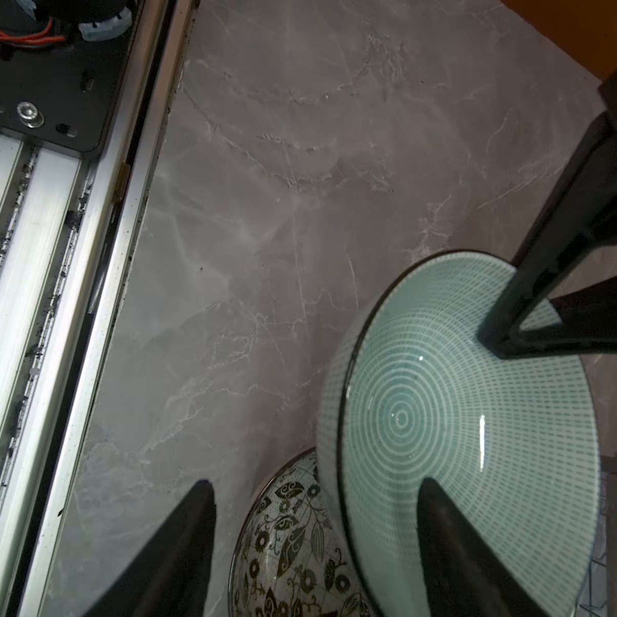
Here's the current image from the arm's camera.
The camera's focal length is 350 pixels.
Q1. Tell me whether the jaws would still fall short of the black-and-white leaf-patterned bowl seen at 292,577 once pushed 3 cm along their axis.
A1. yes

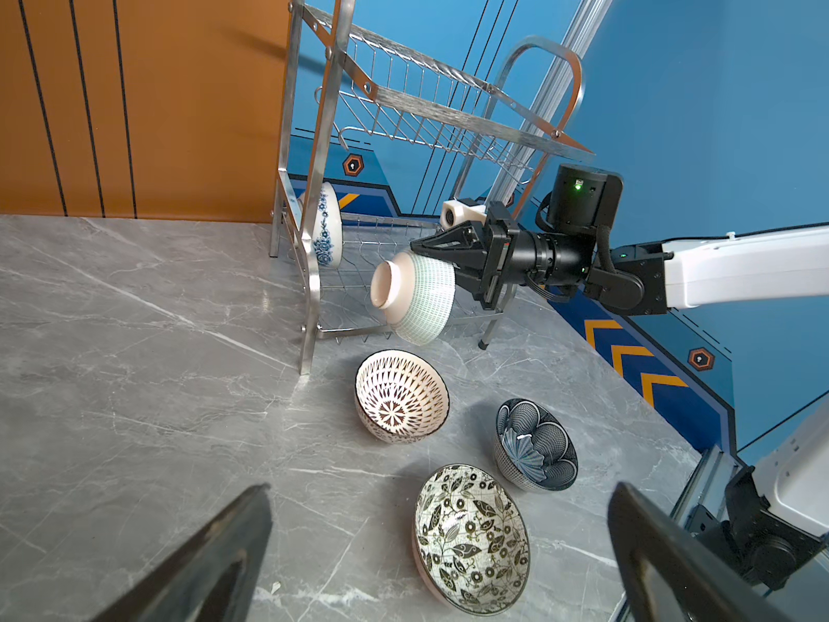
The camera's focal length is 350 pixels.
Q2. Tell me whether the jaws would still fall short of the lattice bowl seen at 402,396 once pushed 56 cm along their axis.
A2. no

